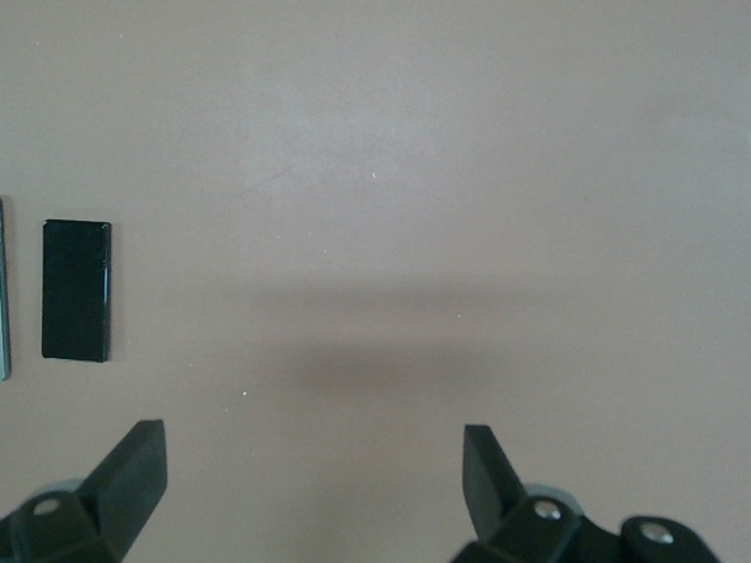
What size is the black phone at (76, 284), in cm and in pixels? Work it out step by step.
True size ≈ 15.6 cm
Edges: (75, 359), (77, 221)
Apparent size = sqrt((77 - 75)^2 + (359 - 221)^2) = 138 px
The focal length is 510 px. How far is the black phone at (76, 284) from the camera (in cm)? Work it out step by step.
Depth = focal length * true size / apparent size = 510 * 15.6 / 138 = 57.7 cm
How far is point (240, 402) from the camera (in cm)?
57.7
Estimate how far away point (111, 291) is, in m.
0.57
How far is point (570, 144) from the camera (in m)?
0.54
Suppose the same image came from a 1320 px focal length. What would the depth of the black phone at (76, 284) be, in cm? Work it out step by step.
Depth = focal length * true size / apparent size = 1320 * 15.6 / 138 = 149.2 cm
